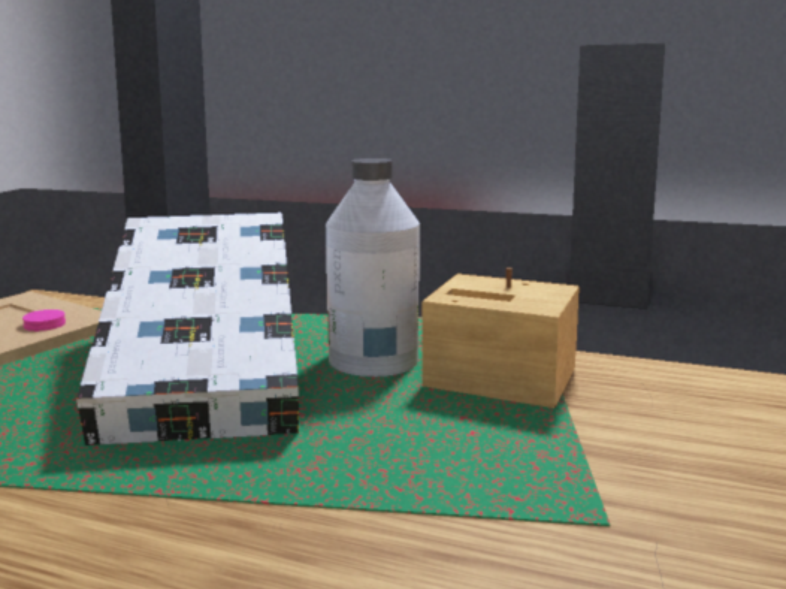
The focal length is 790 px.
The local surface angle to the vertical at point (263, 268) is 73 degrees.
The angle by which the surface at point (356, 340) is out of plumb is 0 degrees.
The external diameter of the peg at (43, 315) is 0.034 meters.
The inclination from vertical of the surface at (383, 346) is 0 degrees.
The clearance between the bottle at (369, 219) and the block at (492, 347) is 0.017 meters.
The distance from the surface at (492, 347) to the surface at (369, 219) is 0.122 meters.
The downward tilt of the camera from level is 16 degrees.
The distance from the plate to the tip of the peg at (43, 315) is 0.009 meters.
